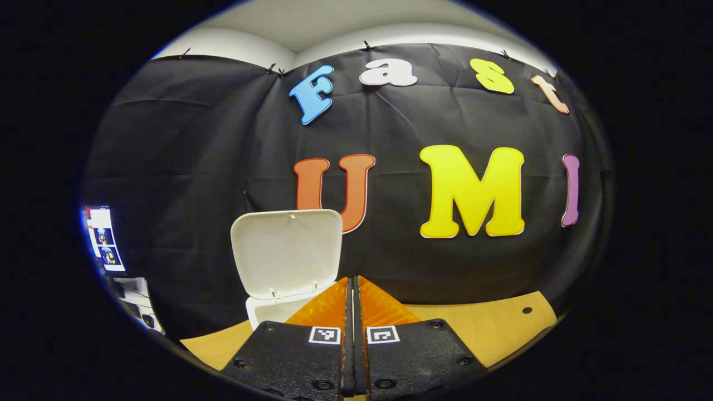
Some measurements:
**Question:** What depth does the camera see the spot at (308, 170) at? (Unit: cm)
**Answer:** 61.4 centimetres

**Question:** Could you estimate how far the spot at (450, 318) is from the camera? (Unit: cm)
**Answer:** 41.6 centimetres

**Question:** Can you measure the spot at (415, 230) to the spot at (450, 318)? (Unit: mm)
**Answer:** 382 millimetres

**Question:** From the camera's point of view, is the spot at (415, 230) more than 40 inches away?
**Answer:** no

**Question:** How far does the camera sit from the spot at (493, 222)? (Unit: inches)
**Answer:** 15.9 inches

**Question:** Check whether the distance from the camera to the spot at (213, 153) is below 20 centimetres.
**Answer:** no

